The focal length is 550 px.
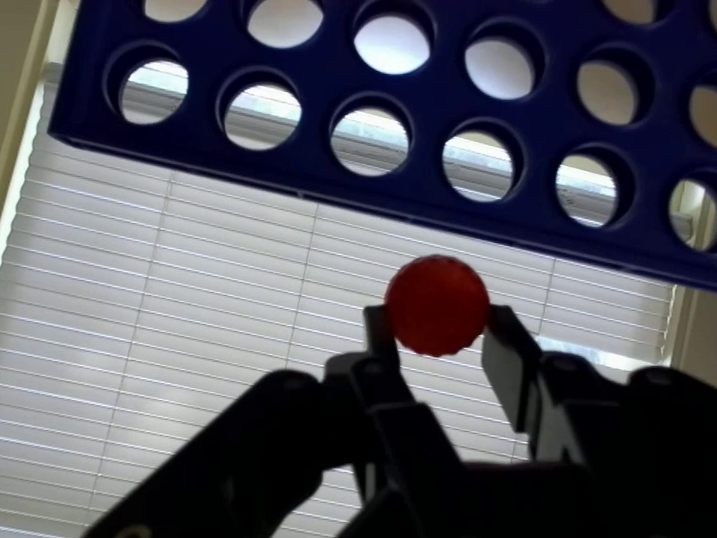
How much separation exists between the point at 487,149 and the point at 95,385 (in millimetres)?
603

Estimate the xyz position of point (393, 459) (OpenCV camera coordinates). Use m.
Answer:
(0.006, 0.031, 0.088)

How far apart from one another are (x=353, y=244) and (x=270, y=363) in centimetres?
18.9

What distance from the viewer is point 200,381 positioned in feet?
2.276

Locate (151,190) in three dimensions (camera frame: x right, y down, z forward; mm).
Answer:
(-264, -100, 692)

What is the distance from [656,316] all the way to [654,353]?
51 millimetres

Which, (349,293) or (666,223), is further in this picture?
(349,293)

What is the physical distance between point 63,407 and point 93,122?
0.625m

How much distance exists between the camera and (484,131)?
180mm

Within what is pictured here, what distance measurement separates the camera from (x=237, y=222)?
0.705 metres

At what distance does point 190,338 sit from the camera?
2.275ft

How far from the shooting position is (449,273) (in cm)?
16.3

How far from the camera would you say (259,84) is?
0.587ft

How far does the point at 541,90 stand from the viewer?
0.173m

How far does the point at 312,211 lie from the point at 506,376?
58.8 cm

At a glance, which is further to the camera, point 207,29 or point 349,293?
point 349,293

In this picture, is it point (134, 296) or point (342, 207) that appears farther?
point (134, 296)

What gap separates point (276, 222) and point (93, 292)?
0.246m

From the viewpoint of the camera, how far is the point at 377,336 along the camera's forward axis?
0.144 meters

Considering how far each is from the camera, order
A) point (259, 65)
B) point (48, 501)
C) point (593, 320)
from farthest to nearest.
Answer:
point (593, 320), point (48, 501), point (259, 65)

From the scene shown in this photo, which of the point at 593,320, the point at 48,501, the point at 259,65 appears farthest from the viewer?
the point at 593,320

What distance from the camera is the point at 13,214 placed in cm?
67.0

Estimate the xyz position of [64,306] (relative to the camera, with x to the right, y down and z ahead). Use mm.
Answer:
(-368, 47, 674)
